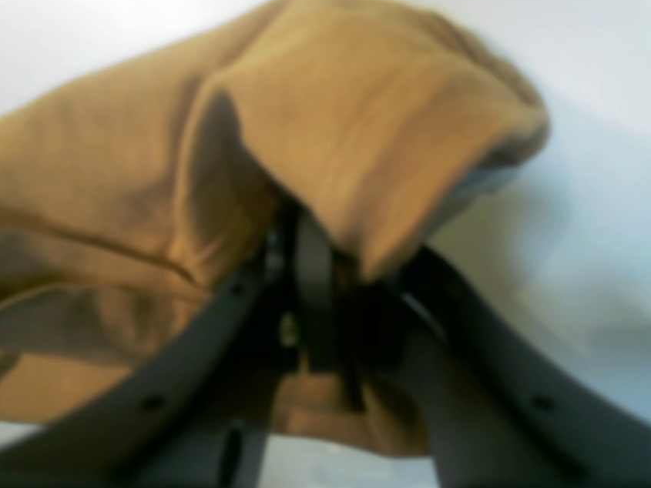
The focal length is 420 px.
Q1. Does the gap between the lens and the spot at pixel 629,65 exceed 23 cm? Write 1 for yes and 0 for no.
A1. 0

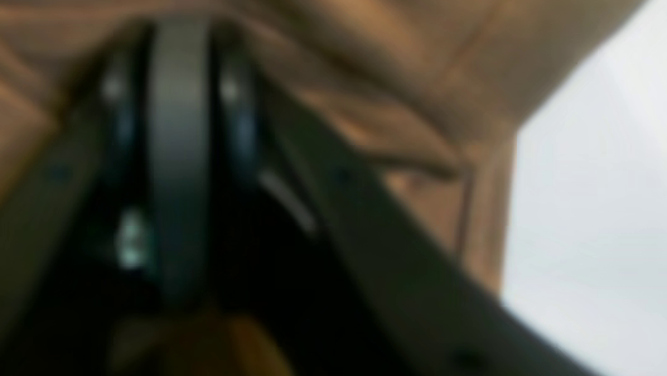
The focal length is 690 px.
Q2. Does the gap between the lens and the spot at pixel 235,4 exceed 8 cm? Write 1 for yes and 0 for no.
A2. 1

